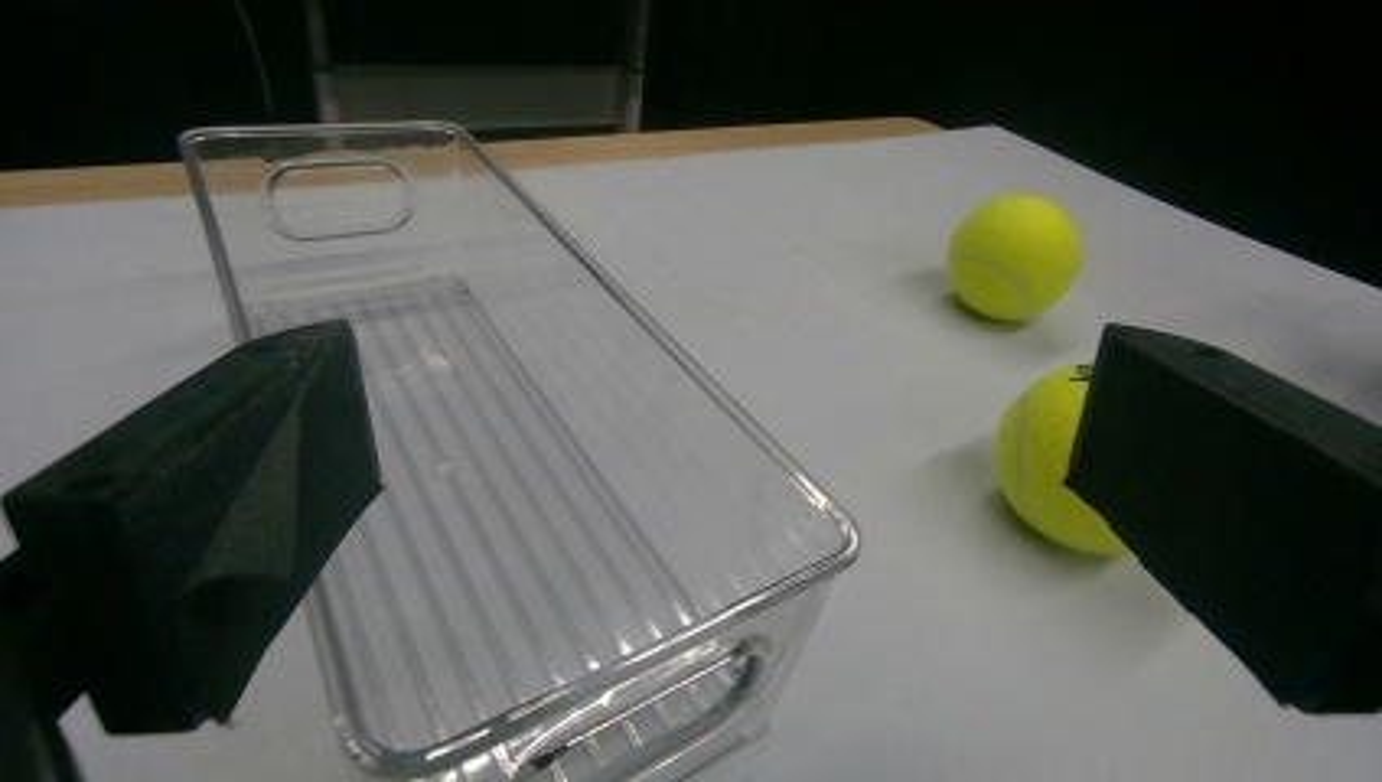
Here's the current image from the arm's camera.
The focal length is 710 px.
Q1. Which half of a non-mirrored copy of this photo contains the tennis ball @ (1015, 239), left or right?
A1. Right.

Q2. If the photo were flipped horizontally, which side would the tennis ball be on, left or right?
A2. Left.

